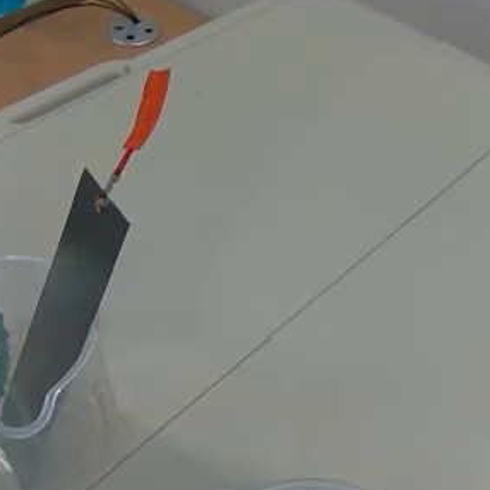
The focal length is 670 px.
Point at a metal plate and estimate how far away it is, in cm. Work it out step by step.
Position in the image: (129, 35)
Opposite edges: (108, 32), (158, 32)
Apparent size = 158 - 108 = 50 px
Actual size ≈ 6.9 cm
Depth = focal length × actual size / apparent size = 670 × 6.9 / 50 = 92.5 cm
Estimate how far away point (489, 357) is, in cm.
39.6
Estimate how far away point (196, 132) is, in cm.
49.2
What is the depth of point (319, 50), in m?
0.566
